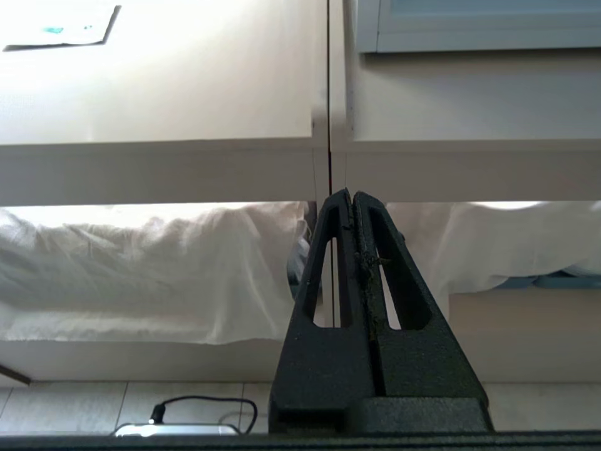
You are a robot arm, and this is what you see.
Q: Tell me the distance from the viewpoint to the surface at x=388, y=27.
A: 39.6 centimetres
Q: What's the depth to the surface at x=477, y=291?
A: 77.6 centimetres
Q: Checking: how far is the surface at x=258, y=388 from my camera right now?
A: 111.7 centimetres
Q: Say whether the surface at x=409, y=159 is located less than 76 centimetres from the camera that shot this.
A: Yep
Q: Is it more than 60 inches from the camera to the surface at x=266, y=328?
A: Nope
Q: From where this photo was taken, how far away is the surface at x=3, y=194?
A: 46.6 centimetres
